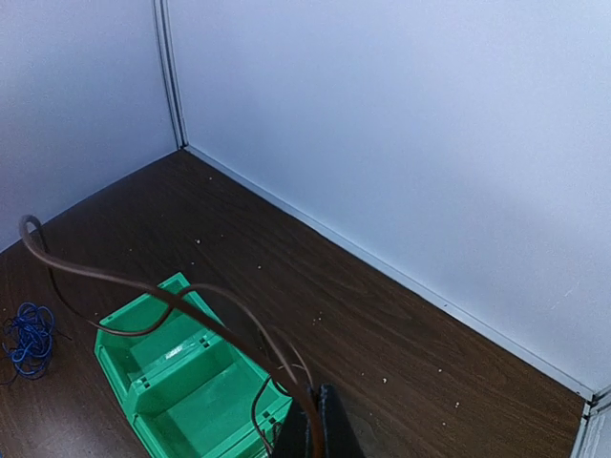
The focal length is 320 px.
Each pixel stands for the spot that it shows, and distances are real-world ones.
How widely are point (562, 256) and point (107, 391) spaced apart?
25.89 inches

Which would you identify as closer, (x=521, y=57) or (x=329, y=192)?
(x=521, y=57)

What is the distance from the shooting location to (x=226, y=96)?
0.662m

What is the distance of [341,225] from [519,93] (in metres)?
0.399

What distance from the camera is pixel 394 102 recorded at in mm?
413

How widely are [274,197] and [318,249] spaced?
190mm

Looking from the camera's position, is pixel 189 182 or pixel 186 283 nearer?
pixel 186 283

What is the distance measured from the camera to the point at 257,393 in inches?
15.23

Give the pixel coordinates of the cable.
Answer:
(172, 301)

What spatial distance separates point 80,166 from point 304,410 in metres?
0.884

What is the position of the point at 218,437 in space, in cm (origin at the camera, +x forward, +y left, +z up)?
(33.7, 11.6, -26.5)

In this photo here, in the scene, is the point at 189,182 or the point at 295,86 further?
the point at 189,182

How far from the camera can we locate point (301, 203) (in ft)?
2.192

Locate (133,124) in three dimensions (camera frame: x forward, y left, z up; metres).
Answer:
(0.763, 0.481, 0.279)

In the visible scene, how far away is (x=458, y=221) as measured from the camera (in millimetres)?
436

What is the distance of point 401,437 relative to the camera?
0.346m

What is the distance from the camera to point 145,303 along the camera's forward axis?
1.327 ft

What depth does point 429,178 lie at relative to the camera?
0.438 metres
